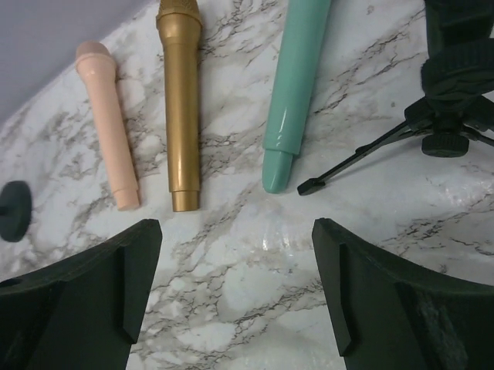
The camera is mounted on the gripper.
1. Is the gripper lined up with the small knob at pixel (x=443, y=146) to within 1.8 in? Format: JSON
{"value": false}
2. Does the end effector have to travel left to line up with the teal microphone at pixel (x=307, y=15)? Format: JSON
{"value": false}
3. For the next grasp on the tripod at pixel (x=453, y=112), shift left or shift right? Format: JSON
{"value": "right"}
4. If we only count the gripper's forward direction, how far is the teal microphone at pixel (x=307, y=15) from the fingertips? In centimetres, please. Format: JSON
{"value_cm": 17.6}
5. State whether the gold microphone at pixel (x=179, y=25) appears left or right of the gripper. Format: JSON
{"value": "left"}
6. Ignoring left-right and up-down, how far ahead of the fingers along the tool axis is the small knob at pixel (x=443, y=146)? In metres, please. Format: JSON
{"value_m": 0.037}
